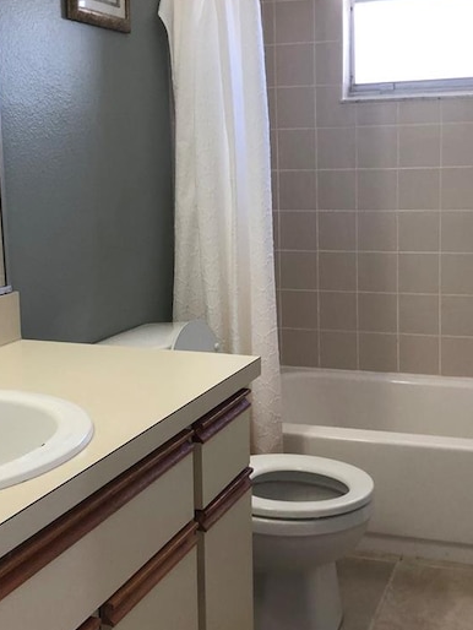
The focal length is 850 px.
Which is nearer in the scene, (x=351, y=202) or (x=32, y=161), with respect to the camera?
(x=32, y=161)

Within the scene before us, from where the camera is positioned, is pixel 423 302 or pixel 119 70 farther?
pixel 423 302

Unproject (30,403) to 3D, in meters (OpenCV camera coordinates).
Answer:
(-0.34, 0.14, 1.41)

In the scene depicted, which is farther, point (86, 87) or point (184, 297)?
point (184, 297)

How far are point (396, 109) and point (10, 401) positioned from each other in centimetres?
225

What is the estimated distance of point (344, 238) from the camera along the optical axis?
3387 millimetres

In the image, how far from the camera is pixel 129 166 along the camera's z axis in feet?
8.03

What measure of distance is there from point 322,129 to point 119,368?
6.52 feet

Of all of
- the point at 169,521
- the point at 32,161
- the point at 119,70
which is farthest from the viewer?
the point at 119,70

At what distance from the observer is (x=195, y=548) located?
1.51 m

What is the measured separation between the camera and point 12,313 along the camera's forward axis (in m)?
1.93

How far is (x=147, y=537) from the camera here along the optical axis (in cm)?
134

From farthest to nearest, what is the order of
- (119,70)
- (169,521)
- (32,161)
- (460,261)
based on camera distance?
(460,261) → (119,70) → (32,161) → (169,521)

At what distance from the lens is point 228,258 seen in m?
2.57

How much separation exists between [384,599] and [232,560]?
37.5 inches

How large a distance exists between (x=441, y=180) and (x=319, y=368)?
92 centimetres

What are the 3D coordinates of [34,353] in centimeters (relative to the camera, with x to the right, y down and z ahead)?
(-42, 8, 181)

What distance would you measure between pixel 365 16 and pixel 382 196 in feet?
2.34

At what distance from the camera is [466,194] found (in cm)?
318

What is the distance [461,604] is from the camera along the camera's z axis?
2402mm

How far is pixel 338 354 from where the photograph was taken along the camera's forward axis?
11.4 ft

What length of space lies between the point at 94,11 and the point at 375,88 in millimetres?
1413

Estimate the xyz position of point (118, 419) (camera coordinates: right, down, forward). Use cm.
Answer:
(-18, 16, 134)
